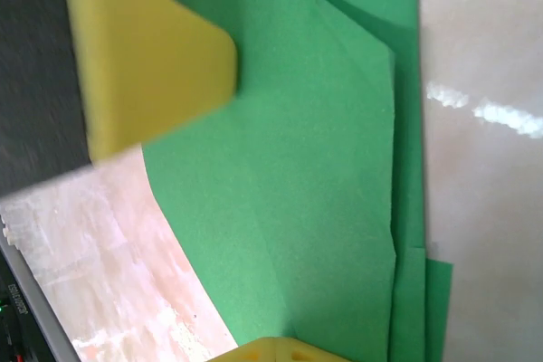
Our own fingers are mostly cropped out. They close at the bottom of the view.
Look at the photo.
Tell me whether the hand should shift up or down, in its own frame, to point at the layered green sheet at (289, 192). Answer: Up
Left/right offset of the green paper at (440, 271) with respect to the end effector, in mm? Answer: 28 mm right
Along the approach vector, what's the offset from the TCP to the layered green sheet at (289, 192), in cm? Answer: Roughly 0.8 cm
